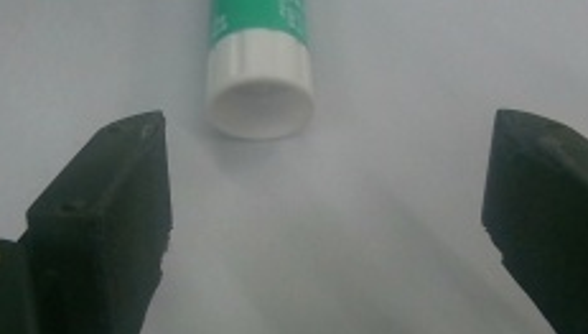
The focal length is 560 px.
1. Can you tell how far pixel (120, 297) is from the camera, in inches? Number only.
2.9
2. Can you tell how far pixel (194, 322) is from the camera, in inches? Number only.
4.6
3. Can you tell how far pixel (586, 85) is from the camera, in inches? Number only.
5.8
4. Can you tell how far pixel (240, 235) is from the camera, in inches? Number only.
5.0
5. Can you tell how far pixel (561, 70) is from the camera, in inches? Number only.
5.9
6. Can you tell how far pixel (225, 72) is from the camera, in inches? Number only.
4.8
